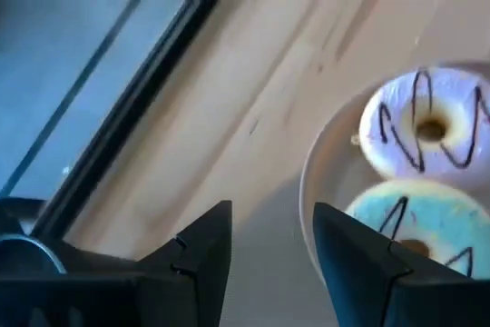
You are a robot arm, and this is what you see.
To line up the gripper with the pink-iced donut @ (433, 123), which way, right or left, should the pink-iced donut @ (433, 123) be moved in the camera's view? left
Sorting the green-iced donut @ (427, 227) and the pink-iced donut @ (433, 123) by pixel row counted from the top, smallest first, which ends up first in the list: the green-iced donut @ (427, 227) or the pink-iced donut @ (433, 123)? the pink-iced donut
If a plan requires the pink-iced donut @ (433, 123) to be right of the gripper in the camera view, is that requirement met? yes
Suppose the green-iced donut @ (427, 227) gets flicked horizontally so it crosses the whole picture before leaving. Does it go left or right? left
